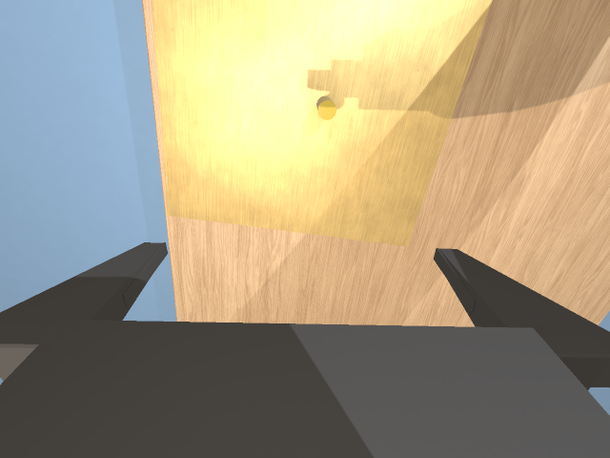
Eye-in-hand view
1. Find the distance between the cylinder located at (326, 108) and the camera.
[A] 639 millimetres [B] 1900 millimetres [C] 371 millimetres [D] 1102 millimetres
[C]
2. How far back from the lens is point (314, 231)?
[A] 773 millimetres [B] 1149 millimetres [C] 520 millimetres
[C]
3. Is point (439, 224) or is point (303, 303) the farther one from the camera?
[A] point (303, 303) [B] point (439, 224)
[A]
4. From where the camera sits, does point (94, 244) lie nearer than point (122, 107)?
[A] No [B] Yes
[A]
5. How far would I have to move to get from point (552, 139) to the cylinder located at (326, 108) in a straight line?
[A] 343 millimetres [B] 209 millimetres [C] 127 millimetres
[A]
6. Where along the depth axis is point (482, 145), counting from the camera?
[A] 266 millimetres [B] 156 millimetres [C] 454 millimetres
[C]
